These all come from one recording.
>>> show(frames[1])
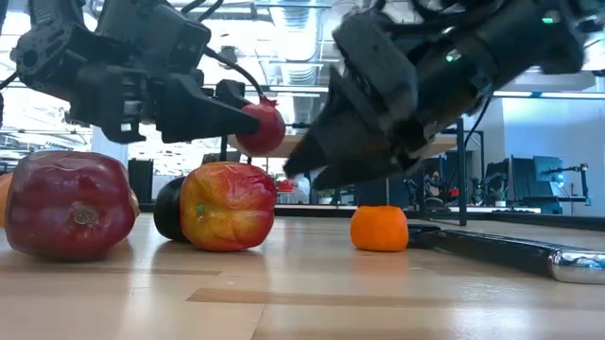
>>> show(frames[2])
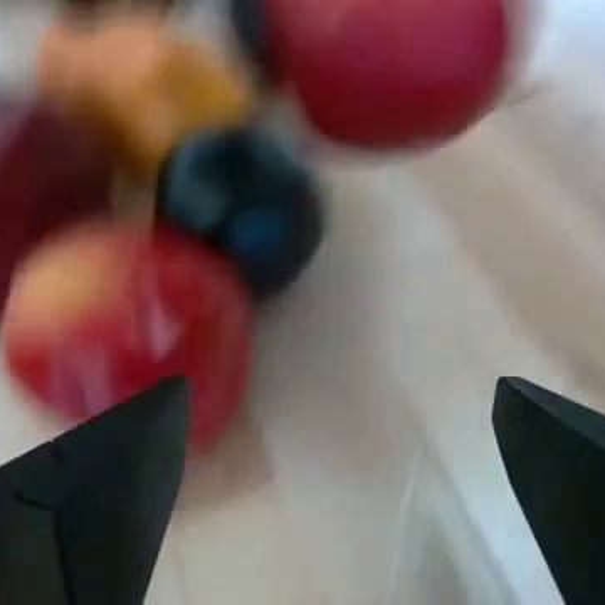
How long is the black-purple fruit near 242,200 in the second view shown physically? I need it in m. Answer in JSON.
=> {"result_m": 0.053}
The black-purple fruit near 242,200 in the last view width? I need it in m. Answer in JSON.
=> {"result_m": 0.037}
